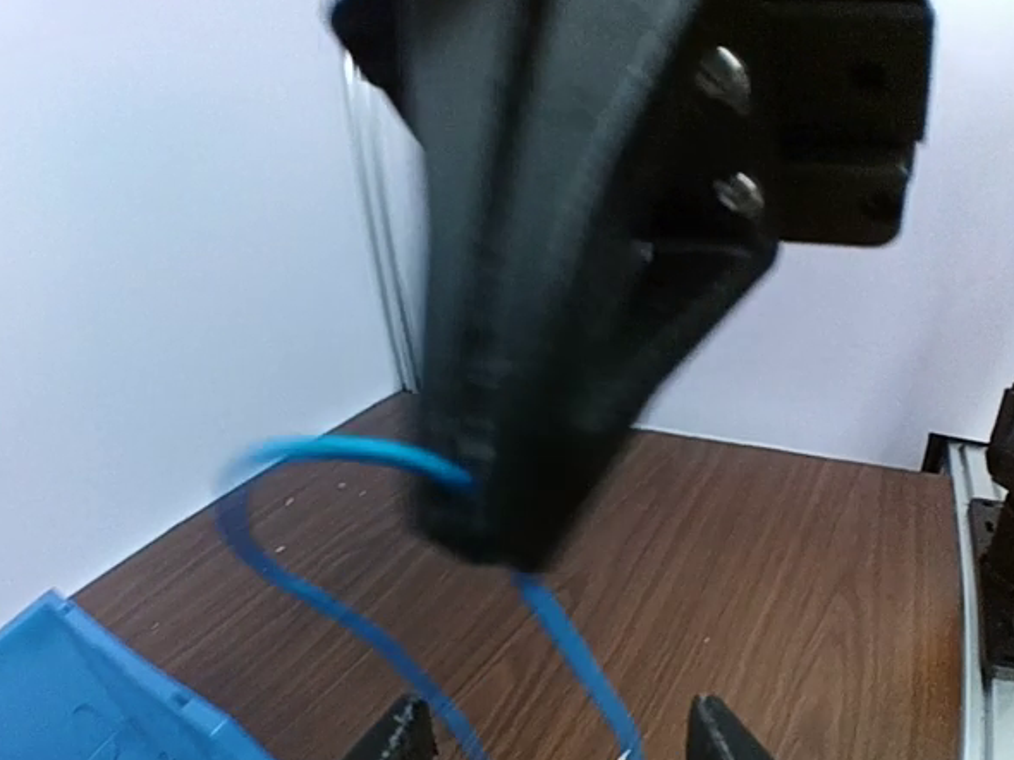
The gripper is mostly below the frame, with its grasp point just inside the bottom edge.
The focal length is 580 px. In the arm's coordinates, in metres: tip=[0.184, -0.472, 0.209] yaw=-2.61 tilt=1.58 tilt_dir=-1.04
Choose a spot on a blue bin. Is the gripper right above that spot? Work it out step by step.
Blue bin: at (97, 738)
Going straight down, the gripper lands at: (558, 725)
Error right in the picture ≈ -0.326 m
Error up in the picture ≈ 0.091 m (measured in the arm's xy plane; from this camera angle, the point appears below the landing spot)
Picture right, in the arm's axes = (cos(yaw), sin(yaw)) = (cos(-2.61), sin(-2.61)) = (-0.862, -0.507)
Picture up, in the arm's axes = (-sin(yaw), cos(yaw)) = (0.507, -0.862)
Move = error right × picture right + error up × picture up = -0.326 × (-0.862, -0.507) + 0.091 × (0.507, -0.862) = (0.327, 0.087) m
Target = tip + move = (0.184, -0.472) + (0.327, 0.087) = (0.511, -0.385) m
Distance to move = √(0.327² + 0.087²) = 0.338 m
Lined up (within 0.02 m)? 0.338 ≥ 0.02, so no
